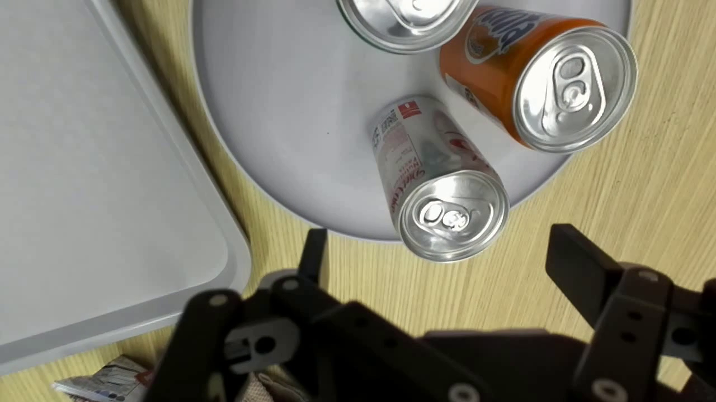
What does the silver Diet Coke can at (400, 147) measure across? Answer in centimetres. 5.5 cm
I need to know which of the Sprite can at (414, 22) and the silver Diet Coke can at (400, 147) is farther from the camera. the silver Diet Coke can
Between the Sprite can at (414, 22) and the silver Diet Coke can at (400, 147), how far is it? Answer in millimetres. 76 mm
